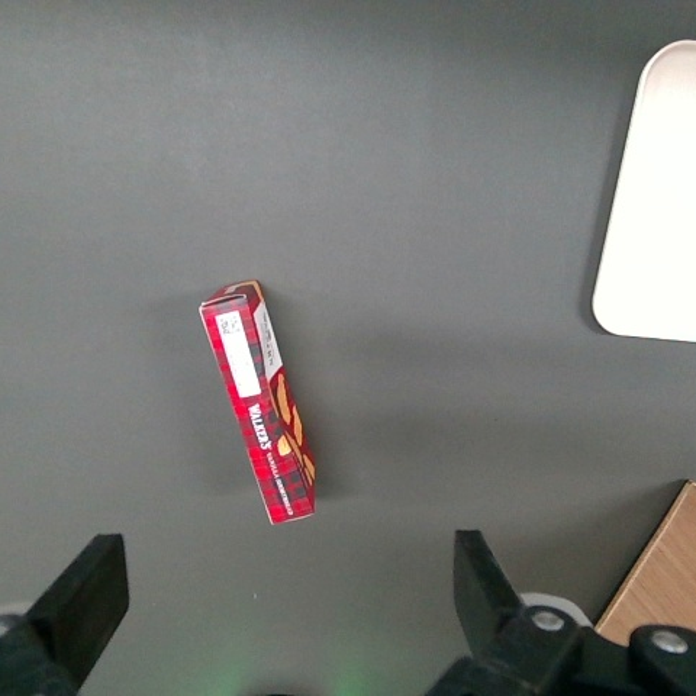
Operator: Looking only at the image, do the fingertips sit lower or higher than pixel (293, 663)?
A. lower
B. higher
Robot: B
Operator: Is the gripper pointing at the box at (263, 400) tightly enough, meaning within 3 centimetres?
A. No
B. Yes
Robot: A
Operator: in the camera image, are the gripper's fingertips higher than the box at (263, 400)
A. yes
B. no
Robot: B
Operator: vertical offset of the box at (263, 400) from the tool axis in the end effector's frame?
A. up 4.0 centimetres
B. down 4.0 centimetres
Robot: B
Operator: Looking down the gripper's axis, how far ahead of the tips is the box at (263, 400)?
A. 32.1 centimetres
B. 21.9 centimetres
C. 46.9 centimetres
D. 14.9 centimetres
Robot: A
